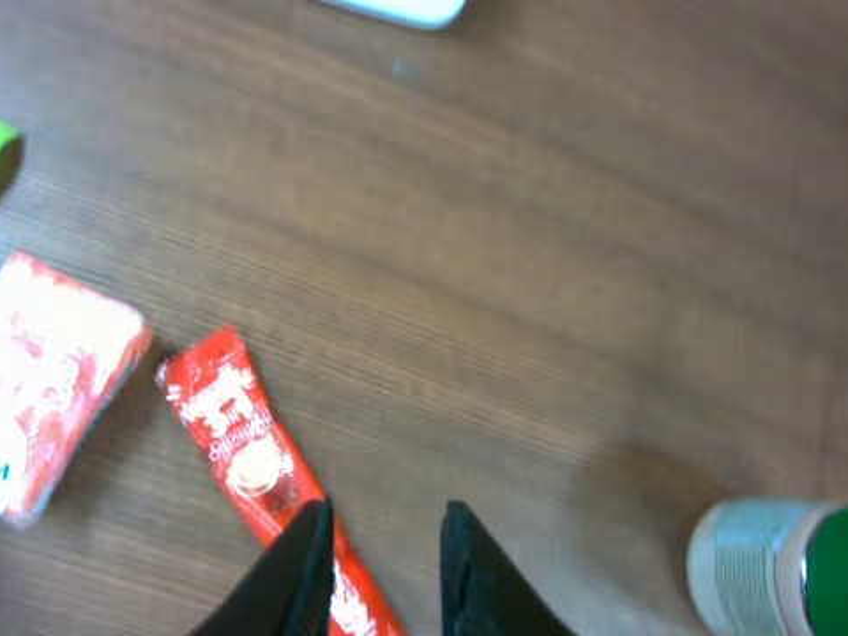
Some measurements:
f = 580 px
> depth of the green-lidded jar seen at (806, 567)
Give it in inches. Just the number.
7.9
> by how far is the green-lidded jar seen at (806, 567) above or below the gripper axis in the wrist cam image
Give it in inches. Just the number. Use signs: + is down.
3.7
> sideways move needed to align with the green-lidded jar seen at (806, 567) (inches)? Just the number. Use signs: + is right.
5.8
